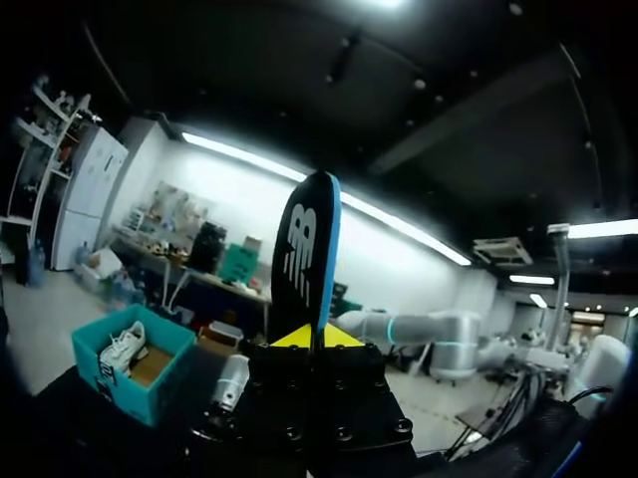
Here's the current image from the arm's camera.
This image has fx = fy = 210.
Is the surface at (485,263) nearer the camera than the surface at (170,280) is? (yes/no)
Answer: no
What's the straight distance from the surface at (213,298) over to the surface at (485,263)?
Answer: ~5.24 meters
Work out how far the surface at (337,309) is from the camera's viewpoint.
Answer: ~2.90 meters
